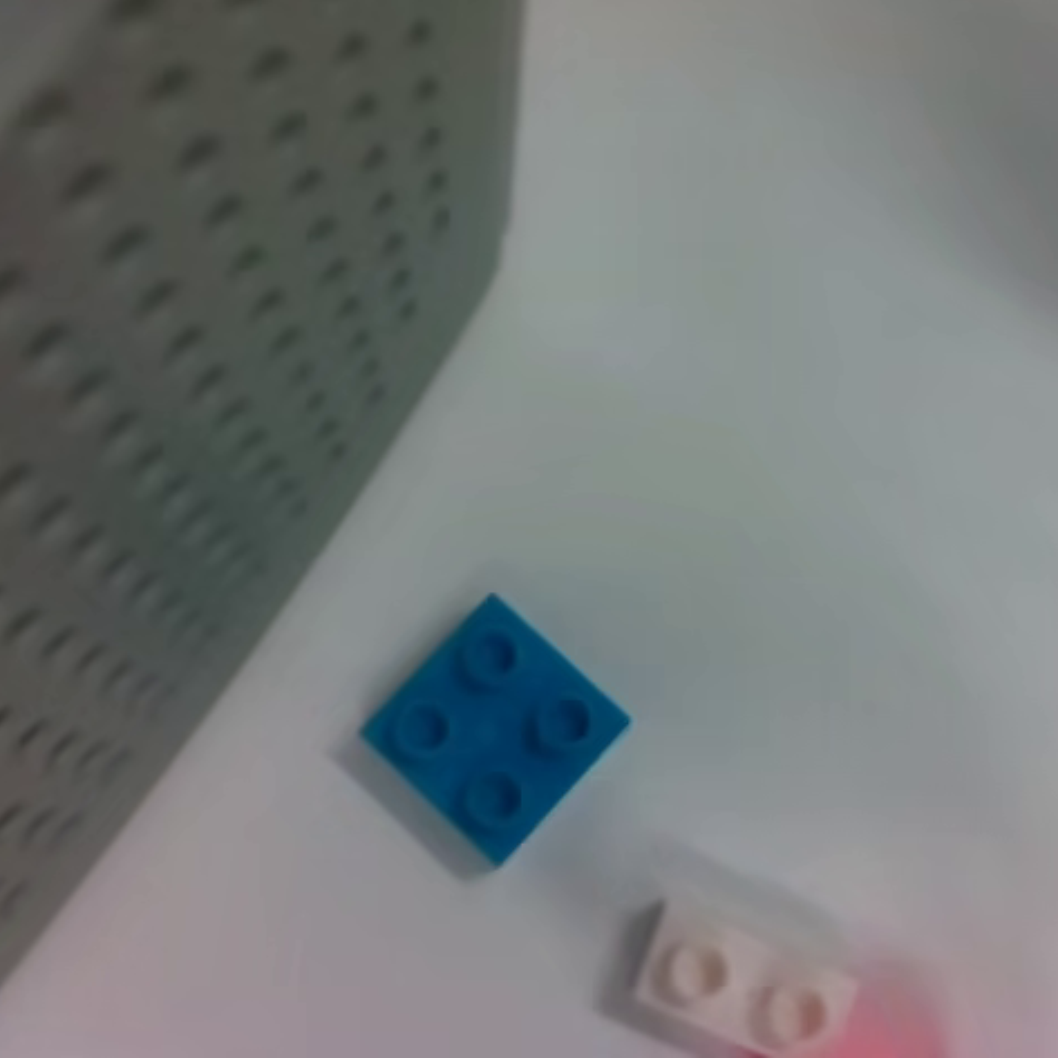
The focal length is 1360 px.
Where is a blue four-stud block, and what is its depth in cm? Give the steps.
Pixel: (493, 723)
Edge pixels: (426, 801), (559, 656)
Apparent size = sqrt((559 - 426)^2 + (801 - 656)^2) = 197 px
True size ≈ 3.1 cm
Distance = focal length * true size / apparent size = 1360 * 3.1 / 197 = 21.4 cm
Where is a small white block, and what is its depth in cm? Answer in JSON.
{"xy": [745, 989], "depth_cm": 20.8}
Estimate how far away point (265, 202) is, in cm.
12.6
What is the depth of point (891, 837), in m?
0.22
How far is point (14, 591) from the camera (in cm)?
12.4
